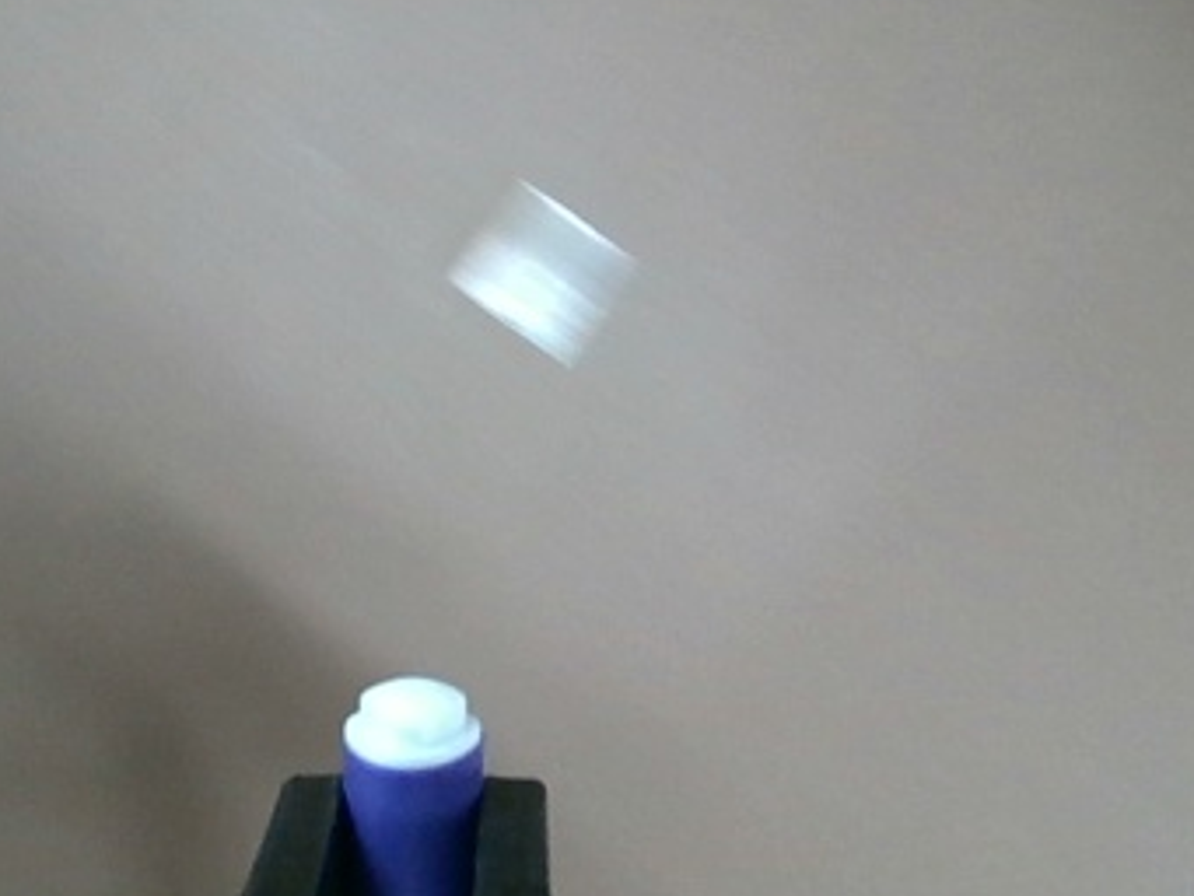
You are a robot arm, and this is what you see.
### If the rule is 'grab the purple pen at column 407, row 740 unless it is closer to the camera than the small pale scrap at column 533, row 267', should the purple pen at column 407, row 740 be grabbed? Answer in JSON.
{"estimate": "no"}

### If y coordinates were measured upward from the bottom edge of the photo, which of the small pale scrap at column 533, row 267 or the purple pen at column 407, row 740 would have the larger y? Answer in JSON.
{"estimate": "the small pale scrap"}

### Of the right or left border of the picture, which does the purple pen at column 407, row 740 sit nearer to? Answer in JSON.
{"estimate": "left"}

